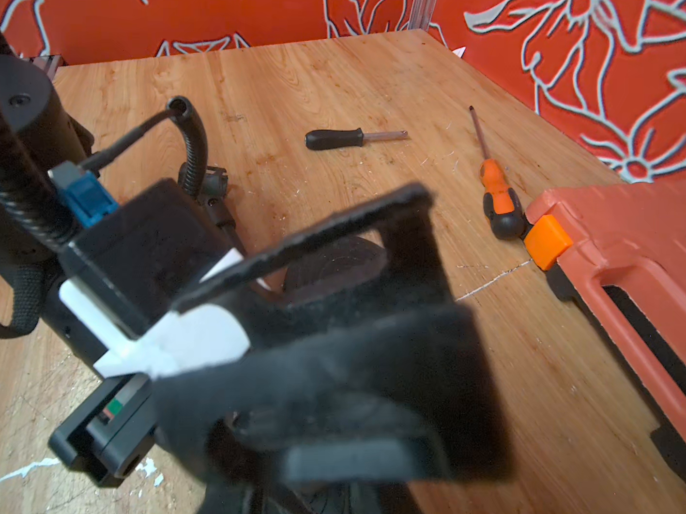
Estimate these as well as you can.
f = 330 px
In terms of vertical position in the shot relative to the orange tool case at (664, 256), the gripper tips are further down.
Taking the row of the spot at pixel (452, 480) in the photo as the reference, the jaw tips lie above it.
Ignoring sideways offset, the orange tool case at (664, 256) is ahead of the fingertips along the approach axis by 0.16 meters.
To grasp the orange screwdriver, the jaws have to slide right.
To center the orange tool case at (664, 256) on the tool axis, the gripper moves 0.29 meters right and 0.05 meters down.
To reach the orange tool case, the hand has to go right.
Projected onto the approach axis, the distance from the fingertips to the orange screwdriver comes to 0.23 meters.
